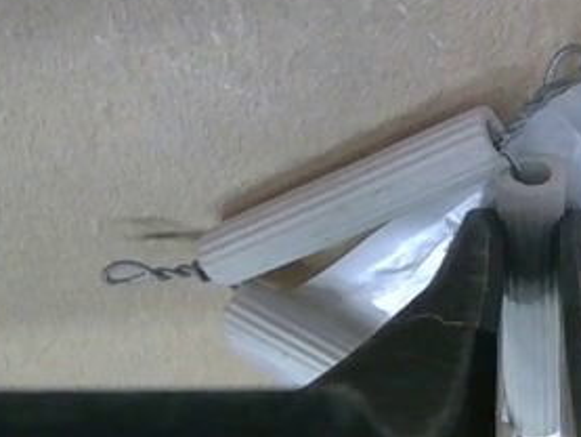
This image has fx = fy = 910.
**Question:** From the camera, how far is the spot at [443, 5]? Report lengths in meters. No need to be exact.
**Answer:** Approximately 0.13 m

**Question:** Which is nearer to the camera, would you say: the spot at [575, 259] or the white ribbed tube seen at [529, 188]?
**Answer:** The spot at [575, 259]

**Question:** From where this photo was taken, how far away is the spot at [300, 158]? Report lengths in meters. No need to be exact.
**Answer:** Approximately 0.15 m

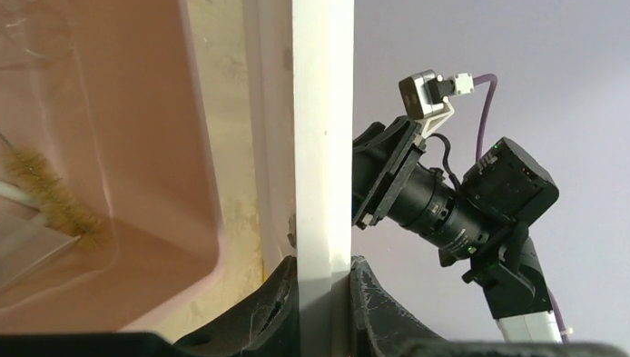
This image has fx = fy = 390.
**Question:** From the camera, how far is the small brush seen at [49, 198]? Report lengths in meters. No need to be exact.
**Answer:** Approximately 0.33 m

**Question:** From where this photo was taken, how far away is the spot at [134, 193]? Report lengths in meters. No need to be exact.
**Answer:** Approximately 0.35 m

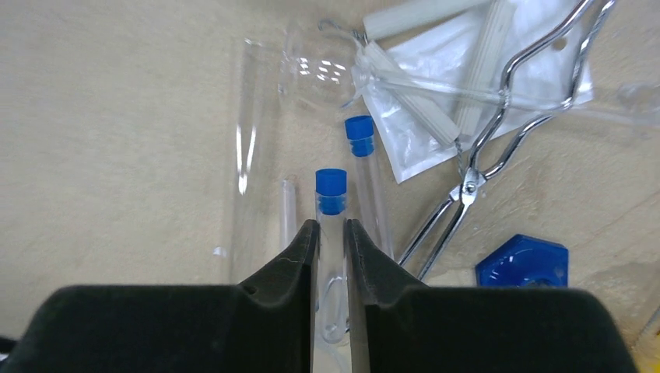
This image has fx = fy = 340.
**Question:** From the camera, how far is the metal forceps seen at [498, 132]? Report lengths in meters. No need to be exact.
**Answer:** Approximately 0.16 m

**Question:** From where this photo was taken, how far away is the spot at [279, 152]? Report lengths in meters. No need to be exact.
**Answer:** Approximately 0.16 m

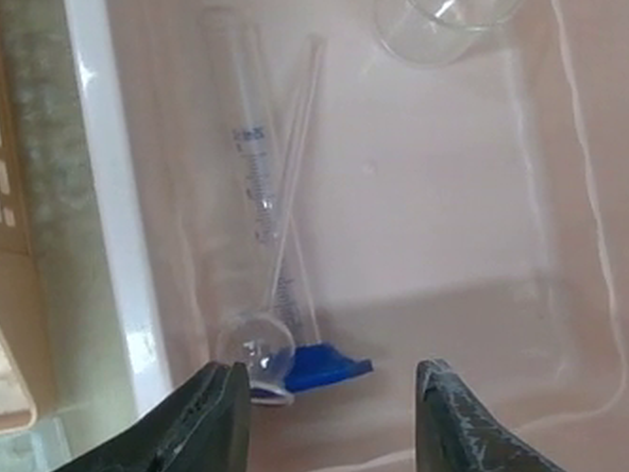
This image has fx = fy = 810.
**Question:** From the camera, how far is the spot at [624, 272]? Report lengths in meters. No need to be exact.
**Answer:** Approximately 0.34 m

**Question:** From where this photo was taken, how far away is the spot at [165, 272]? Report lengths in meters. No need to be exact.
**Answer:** Approximately 0.25 m

